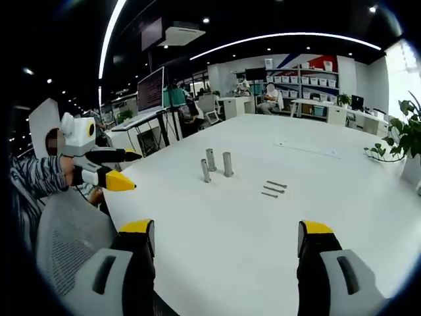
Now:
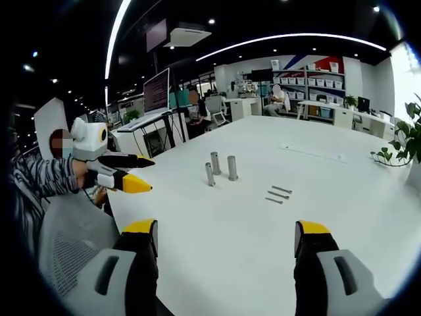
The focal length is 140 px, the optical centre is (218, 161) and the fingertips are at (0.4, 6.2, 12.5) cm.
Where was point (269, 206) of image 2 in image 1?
[265, 201]
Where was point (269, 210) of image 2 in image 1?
[265, 206]
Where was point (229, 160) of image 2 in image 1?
[225, 157]
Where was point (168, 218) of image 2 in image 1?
[163, 216]
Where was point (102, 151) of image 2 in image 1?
[90, 147]
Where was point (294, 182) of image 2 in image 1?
[289, 177]
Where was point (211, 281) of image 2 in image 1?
[209, 279]
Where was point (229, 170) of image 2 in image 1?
[225, 166]
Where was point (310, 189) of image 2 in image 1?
[305, 184]
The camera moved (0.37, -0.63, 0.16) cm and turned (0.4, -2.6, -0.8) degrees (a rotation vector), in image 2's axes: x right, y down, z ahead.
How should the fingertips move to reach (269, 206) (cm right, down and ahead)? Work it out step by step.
In image 1: (265, 201)
Lens distortion: small
With the camera's turn undone = (265, 201) rotated by (-0.4, 2.6, 0.8) degrees = (272, 203)
Parallax in x = 272 - 269 = 3 px, too small to triangulate
Estimated depth ≈ 26.3 cm
Right of the camera ≈ 10.4 cm
Down from the camera ≈ 9.3 cm
Offset = (right, down, depth) - fingertips = (10.4, 9.3, 26.3) - (0.4, 6.2, 12.5) = (10.0, 3.1, 13.8) cm
Between the fingers? no
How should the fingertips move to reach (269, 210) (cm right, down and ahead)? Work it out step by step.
In image 1: (265, 206)
Lens distortion: small
With the camera's turn undone = (265, 206) rotated by (-0.4, 2.6, 0.8) degrees = (272, 209)
Parallax in x = 272 - 269 = 3 px, too small to triangulate
Estimated depth ≈ 25.4 cm
Right of the camera ≈ 10.1 cm
Down from the camera ≈ 9.9 cm
Offset = (right, down, depth) - fingertips = (10.1, 9.9, 25.4) - (0.4, 6.2, 12.5) = (9.7, 3.7, 12.9) cm
Between the fingers? no
